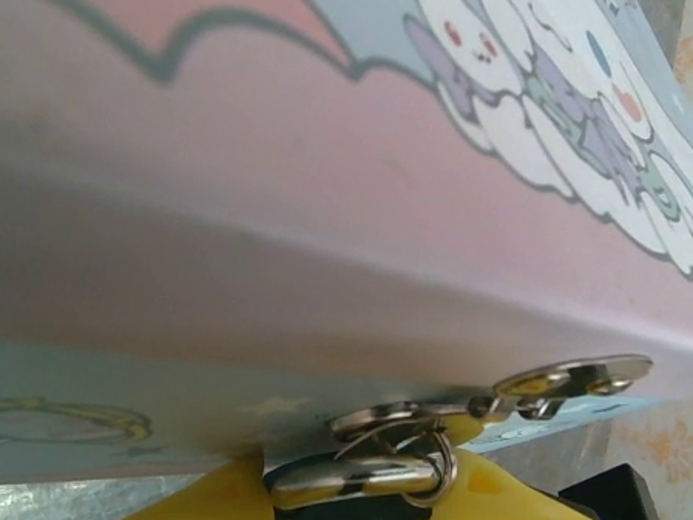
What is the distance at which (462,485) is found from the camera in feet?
0.264

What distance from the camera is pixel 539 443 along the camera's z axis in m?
0.412

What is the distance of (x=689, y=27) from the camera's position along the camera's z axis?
0.556 meters

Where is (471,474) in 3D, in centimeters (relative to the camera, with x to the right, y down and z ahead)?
(1.7, 3.0, 8.3)

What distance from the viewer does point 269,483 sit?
78 mm

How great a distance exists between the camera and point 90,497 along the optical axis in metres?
0.180

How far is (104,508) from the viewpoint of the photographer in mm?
184

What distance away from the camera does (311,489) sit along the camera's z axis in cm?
7.4

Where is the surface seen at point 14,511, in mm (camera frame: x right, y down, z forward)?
(-92, 70, 165)

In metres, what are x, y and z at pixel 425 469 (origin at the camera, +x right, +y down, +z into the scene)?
(0.010, 0.026, 0.075)

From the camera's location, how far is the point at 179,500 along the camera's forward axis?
0.077 meters

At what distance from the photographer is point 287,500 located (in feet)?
0.247
